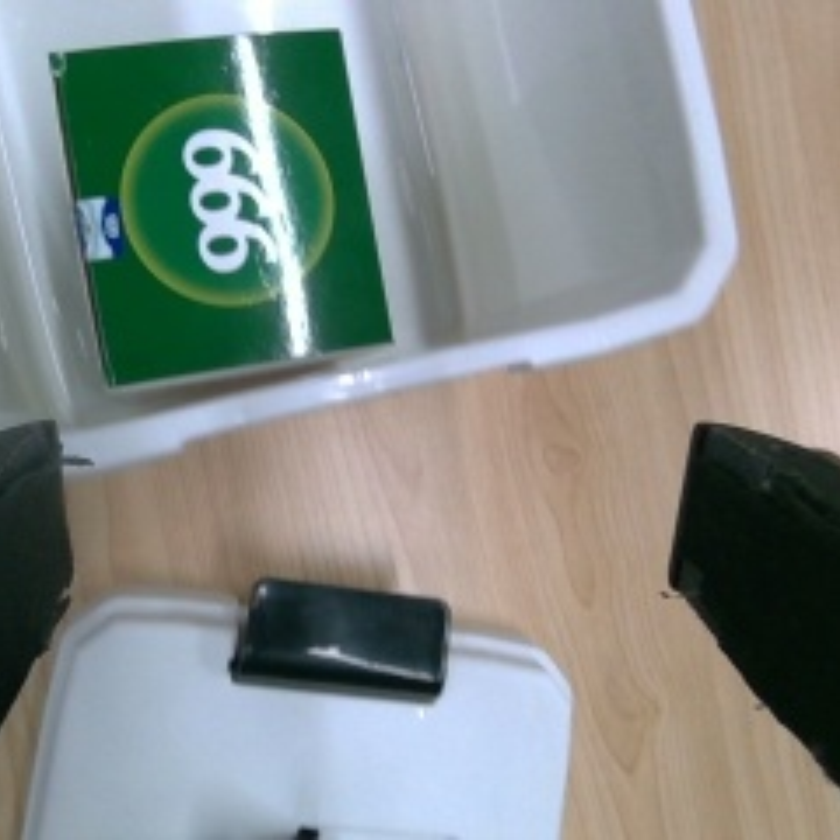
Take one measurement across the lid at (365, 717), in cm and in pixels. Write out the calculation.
Real size ≈ 17.2 cm
Edge pixels: (47, 717), (568, 717)
Apparent size = 568 - 47 = 521 px
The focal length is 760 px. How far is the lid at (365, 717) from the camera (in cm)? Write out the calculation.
Depth = focal length · real size / apparent size = 760 · 17.2 / 521 = 25.1 cm
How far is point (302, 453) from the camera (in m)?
0.276
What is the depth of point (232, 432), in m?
0.272
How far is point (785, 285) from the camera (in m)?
0.307
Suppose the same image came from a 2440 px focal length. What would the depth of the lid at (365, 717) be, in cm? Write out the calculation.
Depth = focal length · real size / apparent size = 2440 · 17.2 / 521 = 80.6 cm
